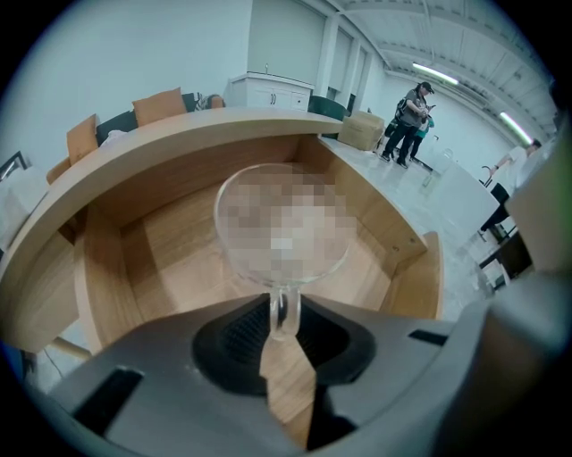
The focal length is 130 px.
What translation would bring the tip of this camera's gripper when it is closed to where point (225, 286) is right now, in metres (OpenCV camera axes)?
(-0.067, 0.005, 0.012)

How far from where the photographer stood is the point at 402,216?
0.161 metres

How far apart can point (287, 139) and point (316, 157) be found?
6.1 cm

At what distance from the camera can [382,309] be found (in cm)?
14.4

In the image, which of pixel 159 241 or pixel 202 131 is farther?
pixel 159 241

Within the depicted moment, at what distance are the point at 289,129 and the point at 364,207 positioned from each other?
0.165m

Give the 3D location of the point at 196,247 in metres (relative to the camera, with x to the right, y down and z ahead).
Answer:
(-0.099, 0.021, 0.135)

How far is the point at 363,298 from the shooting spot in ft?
0.487

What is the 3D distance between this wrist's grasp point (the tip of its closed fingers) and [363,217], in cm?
17.8

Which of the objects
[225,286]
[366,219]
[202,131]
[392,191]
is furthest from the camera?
[392,191]

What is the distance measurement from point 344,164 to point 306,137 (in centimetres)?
8.7

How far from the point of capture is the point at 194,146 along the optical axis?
0.076 meters

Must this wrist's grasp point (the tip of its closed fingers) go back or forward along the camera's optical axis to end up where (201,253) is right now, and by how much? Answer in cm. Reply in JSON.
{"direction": "forward", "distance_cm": 2.3}

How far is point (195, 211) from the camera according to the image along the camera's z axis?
6.23 inches

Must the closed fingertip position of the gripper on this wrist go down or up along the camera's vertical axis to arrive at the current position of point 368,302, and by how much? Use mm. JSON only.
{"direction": "down", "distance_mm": 43}

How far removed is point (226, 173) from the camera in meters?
0.189

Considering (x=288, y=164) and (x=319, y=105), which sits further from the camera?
(x=319, y=105)

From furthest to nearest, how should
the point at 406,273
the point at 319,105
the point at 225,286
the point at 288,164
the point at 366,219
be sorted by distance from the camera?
the point at 319,105
the point at 288,164
the point at 366,219
the point at 406,273
the point at 225,286

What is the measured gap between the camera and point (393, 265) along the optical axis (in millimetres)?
190

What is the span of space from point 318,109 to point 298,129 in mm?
2579

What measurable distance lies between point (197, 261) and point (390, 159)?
116.21 inches

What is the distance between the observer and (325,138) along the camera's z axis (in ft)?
6.926

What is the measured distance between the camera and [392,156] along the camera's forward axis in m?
1.974

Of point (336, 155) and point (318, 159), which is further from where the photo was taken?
point (318, 159)

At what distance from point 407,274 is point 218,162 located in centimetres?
31.5

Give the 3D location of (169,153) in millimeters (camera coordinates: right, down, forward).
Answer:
(-76, -50, 66)

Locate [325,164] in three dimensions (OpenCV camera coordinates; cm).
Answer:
(7.1, -11.2, 21.8)
